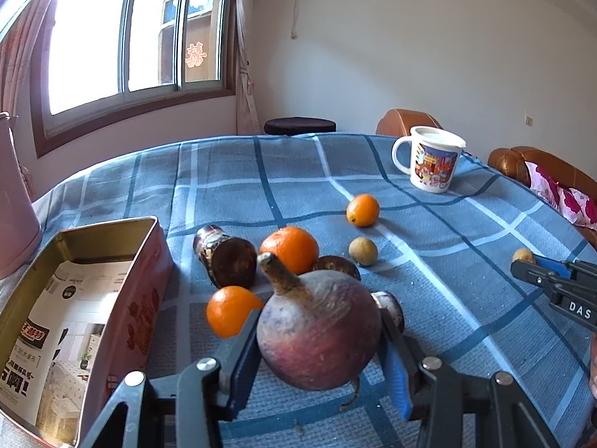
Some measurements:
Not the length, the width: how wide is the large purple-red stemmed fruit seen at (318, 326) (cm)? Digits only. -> 4.6
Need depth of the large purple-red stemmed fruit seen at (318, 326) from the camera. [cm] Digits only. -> 8.0
